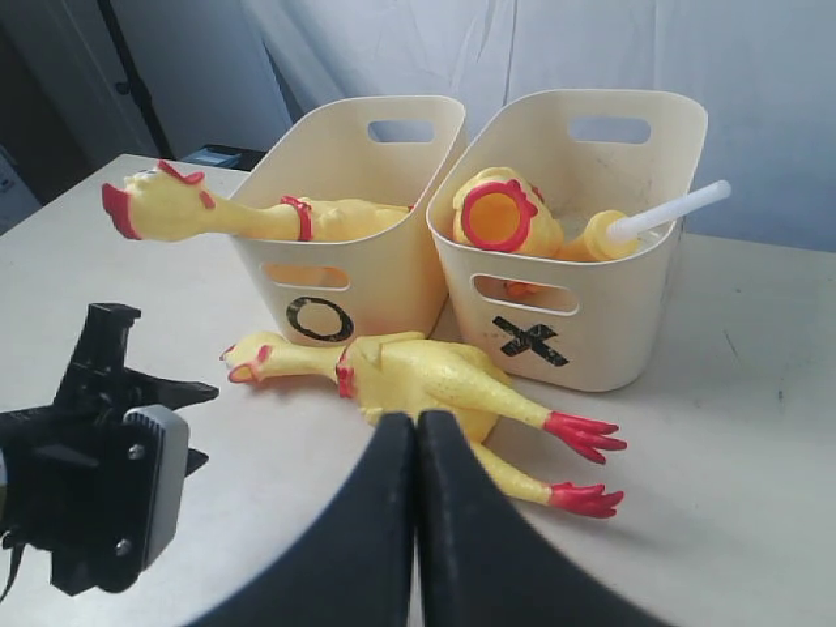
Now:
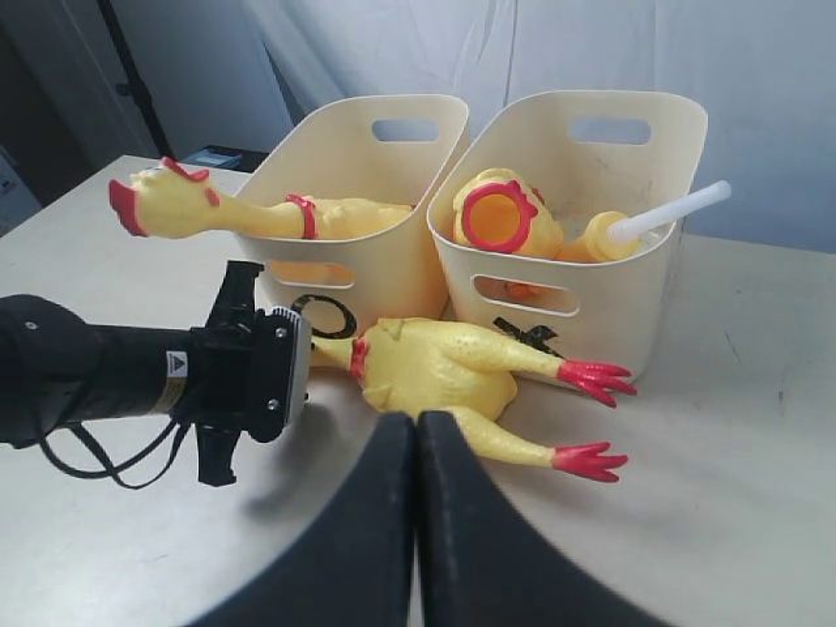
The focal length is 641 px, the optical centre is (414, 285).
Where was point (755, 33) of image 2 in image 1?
[755, 32]
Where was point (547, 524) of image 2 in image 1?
[547, 524]
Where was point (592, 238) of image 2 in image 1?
[591, 237]
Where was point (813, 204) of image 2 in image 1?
[813, 203]
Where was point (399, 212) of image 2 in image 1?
[395, 213]
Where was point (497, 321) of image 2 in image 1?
[496, 321]
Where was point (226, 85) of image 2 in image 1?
[225, 84]
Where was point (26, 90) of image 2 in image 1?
[26, 89]
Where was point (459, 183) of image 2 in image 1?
[458, 182]
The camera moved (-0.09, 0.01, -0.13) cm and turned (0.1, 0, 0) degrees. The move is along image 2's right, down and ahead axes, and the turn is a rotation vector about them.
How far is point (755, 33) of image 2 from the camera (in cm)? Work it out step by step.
Same point in image 1: (755, 32)
Lens distortion: small
With the camera's turn undone = (755, 32) rotated by (-0.1, 0, 0) degrees = (755, 33)
Disparity in x = 755 - 755 = 0 px, too small to triangulate
Depth: about 60.8 cm
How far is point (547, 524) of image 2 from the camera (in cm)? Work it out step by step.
Same point in image 1: (547, 524)
Lens distortion: small
With the camera's turn undone = (547, 524) rotated by (-0.1, 0, 0) degrees = (547, 525)
Disparity in y = 525 - 524 = 1 px, too small to triangulate
Depth: about 43.9 cm
